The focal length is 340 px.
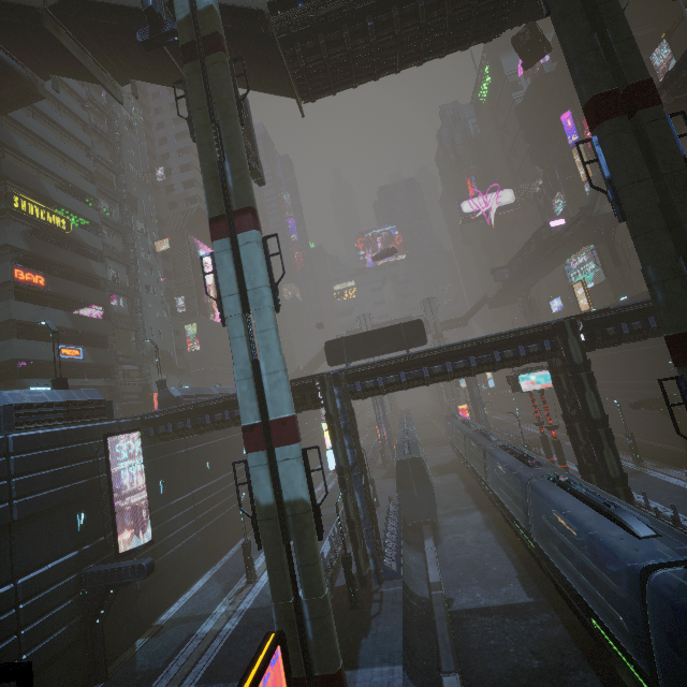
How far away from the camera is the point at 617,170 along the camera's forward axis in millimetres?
12211

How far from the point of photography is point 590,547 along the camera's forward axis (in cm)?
1181

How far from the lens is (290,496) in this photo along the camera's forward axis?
13.0m

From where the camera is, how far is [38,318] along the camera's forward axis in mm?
27297

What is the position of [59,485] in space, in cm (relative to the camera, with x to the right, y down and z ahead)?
(-1388, 695, 1680)

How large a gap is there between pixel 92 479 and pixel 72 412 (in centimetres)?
373

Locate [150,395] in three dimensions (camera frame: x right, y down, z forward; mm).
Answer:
(-21596, 5835, 38500)

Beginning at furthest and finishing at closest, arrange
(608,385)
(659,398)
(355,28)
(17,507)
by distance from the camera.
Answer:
(608,385)
(659,398)
(355,28)
(17,507)

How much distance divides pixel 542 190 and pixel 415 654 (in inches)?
2716

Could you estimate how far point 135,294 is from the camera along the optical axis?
40.1 m

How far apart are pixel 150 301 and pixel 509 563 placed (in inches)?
1863

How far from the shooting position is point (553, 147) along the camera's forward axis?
58688mm

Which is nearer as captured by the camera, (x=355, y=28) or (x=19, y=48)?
(x=355, y=28)

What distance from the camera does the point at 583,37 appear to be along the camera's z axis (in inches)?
508

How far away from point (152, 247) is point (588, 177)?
51.6 meters

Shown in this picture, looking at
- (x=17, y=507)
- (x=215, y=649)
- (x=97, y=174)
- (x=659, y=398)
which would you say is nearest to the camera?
(x=17, y=507)

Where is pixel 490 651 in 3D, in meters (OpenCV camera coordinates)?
(6.15, 12.91, 14.41)

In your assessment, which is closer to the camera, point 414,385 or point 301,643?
point 301,643

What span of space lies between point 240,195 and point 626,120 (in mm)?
14847

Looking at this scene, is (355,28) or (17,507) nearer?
(17,507)

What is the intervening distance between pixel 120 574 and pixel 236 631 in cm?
650

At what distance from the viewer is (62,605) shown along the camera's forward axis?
15555 mm

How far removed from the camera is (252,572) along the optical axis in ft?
73.8
